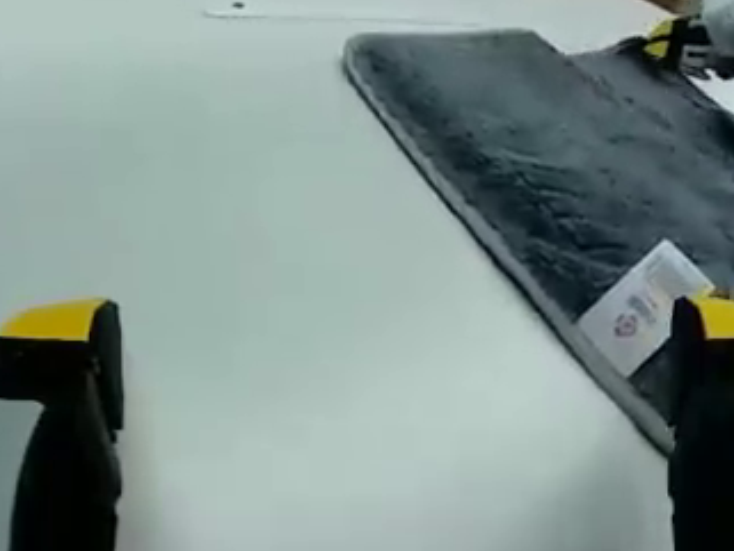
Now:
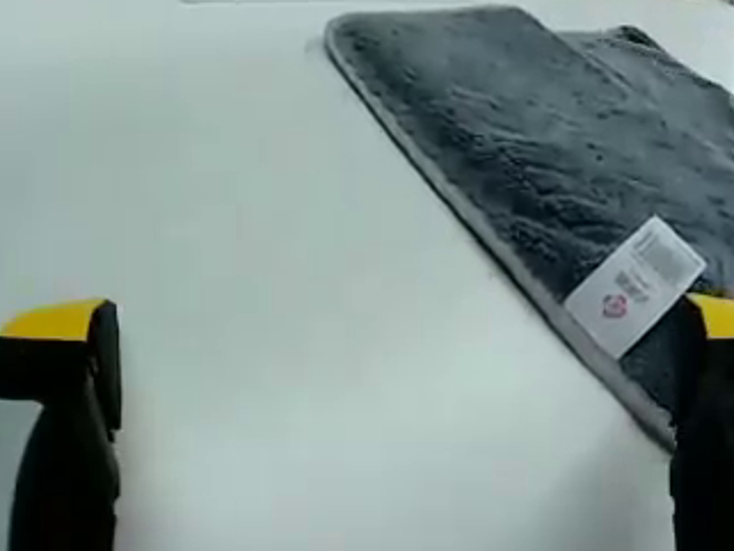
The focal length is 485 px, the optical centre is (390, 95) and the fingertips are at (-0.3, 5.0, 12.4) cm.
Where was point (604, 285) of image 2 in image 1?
[616, 306]
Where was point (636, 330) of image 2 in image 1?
[646, 348]
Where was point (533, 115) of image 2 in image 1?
[548, 139]
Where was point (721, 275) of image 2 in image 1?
[727, 296]
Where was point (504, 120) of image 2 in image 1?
[520, 143]
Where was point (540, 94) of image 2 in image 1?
[554, 119]
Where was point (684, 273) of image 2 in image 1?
[692, 293]
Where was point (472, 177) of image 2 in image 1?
[489, 199]
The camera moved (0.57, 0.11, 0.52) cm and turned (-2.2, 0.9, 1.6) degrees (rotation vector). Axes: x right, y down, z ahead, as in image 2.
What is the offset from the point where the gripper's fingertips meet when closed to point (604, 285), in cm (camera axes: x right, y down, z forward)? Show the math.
Same point in image 1: (616, 306)
Lens distortion: too large to triangulate
Depth ≈ 15.0 cm
Right of the camera ≈ 7.5 cm
Down from the camera ≈ 6.7 cm
From the fingertips = (right, down, depth) - fingertips = (7.5, 6.7, 15.0) - (-0.3, 5.0, 12.4) = (7.8, 1.7, 2.6) cm
Between the fingers? no
